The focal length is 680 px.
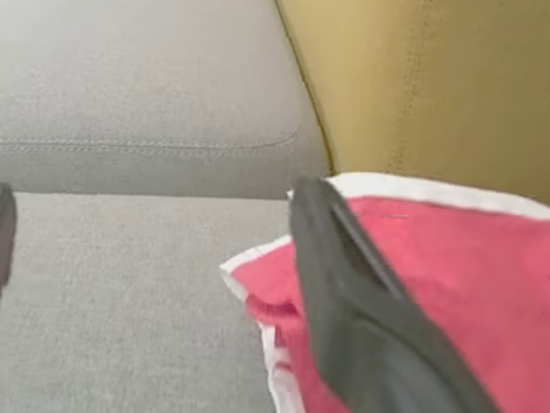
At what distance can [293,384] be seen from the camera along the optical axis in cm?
28.9

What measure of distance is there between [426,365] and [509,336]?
0.17m

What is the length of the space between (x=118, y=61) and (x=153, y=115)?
0.10 meters

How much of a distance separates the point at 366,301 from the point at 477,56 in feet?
1.56

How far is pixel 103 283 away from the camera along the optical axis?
351mm

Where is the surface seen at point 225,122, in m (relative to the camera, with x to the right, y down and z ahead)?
(-0.046, -0.078, 0.632)

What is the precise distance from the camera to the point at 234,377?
0.990ft

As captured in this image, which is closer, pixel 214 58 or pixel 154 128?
pixel 154 128

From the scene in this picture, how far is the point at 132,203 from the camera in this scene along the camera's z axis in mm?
451

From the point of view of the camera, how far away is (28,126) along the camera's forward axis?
59.6 centimetres

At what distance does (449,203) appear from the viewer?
30.8cm

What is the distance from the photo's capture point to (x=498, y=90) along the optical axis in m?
0.54

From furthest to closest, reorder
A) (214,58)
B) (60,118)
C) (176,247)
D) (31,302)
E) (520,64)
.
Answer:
(214,58) → (60,118) → (520,64) → (176,247) → (31,302)

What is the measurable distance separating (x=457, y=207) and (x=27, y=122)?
1.399ft

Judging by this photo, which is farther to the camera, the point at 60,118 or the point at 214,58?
the point at 214,58

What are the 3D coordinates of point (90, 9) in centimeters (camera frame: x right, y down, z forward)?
(-23.4, -25.4, 83.7)

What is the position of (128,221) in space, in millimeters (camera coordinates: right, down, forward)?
(-90, 9, 415)

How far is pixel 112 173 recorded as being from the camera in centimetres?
59.7

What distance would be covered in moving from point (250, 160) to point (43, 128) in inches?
7.51

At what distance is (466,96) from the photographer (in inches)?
21.33

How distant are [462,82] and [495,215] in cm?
25.0

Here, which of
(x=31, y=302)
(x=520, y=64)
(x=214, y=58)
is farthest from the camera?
(x=214, y=58)
